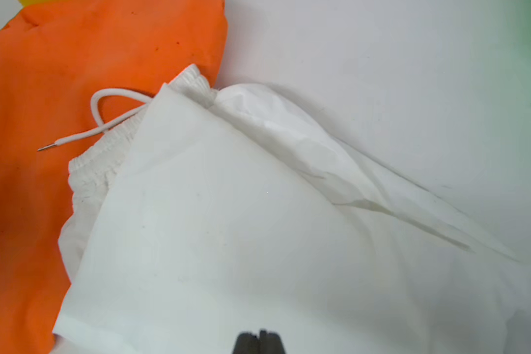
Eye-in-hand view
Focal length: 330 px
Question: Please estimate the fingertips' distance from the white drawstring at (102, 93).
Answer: Approximately 31.4 cm.

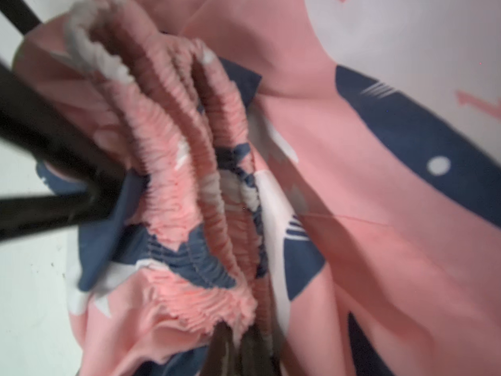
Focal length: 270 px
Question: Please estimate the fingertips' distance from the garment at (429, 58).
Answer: Approximately 10.9 cm.

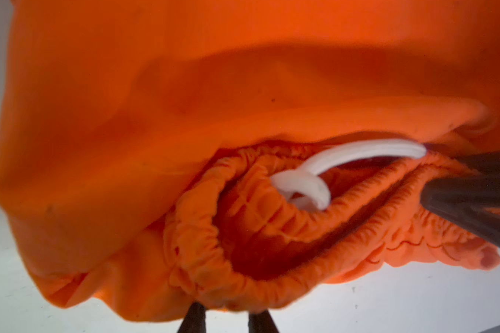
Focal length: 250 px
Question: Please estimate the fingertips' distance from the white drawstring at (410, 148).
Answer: Approximately 9.6 cm.

